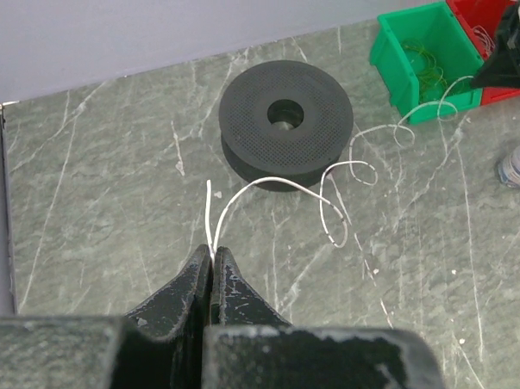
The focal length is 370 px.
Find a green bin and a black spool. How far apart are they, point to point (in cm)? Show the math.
Green bin: pixel (426, 25), depth ≈ 63.6 cm
Black spool: pixel (286, 118), depth ≈ 59.5 cm
Gap in the image plane ≈ 30.3 cm
Depth gap = 63.6 - 59.5 = 4.1 cm
Straight-line distance = √(gap in the image plane² + depth gap²) = √(30.3² + 4.1²) = 30.6 cm
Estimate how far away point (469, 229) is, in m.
0.555
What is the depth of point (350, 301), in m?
0.524
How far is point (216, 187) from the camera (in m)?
0.590
